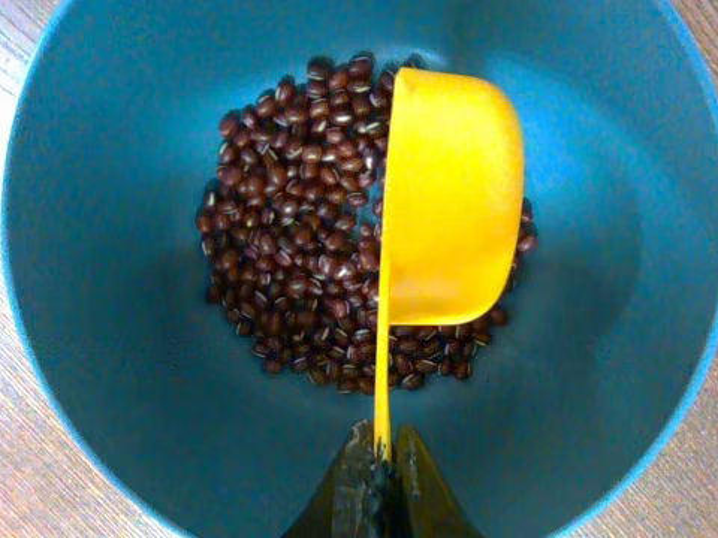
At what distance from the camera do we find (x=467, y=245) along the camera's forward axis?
0.370ft

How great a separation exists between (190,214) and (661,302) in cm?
14.7

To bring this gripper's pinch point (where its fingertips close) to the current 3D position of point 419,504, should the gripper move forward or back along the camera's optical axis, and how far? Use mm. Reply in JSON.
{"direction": "back", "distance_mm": 33}

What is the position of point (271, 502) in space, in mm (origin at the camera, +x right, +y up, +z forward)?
(-25, -67, 140)

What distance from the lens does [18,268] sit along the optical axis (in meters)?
0.125

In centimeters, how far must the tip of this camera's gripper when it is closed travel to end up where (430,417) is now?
7.7

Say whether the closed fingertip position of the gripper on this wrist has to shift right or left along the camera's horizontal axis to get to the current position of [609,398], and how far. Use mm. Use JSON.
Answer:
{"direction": "right", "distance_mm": 59}

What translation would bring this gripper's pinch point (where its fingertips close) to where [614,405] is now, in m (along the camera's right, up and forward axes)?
(0.058, 0.000, 0.024)

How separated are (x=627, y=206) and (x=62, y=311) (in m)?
0.154

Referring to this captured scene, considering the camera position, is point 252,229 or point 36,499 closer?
point 252,229

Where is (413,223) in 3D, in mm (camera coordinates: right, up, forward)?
(13, 10, 110)

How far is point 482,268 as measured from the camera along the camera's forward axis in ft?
0.376

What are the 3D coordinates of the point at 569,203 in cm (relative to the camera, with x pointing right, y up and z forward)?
(6.8, 2.1, 15.1)

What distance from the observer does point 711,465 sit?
0.204m

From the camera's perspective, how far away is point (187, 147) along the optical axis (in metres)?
0.163

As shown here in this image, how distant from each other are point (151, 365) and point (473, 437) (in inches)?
4.01

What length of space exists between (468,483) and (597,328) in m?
0.058

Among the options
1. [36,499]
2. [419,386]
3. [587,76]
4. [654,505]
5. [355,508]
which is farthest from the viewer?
[36,499]

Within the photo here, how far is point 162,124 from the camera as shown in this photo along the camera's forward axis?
0.498 ft

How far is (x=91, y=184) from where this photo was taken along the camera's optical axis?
0.457 ft

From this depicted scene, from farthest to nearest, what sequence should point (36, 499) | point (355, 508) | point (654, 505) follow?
point (36, 499), point (654, 505), point (355, 508)

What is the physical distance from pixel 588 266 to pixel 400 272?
69mm

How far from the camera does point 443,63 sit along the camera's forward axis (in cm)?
15.8

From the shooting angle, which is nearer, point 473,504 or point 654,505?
point 473,504

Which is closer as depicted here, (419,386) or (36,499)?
(419,386)

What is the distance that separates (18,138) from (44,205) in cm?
1.7

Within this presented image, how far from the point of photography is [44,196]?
129 mm
